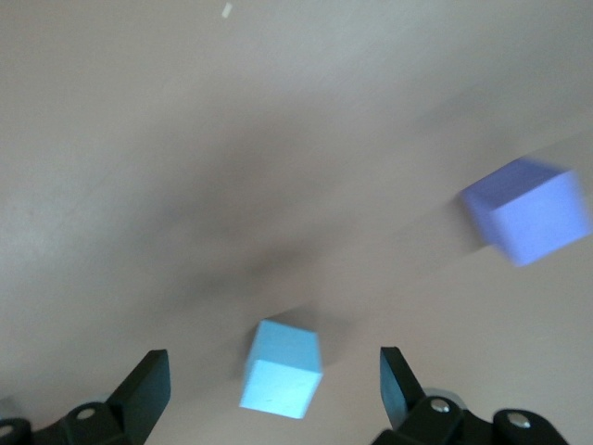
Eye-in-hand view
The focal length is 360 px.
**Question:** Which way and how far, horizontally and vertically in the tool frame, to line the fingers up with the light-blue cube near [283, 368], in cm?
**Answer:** You'd move 0.2 cm left and 9.1 cm down.

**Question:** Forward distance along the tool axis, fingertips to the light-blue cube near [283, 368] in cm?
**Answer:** 15.4 cm from the fingertips.

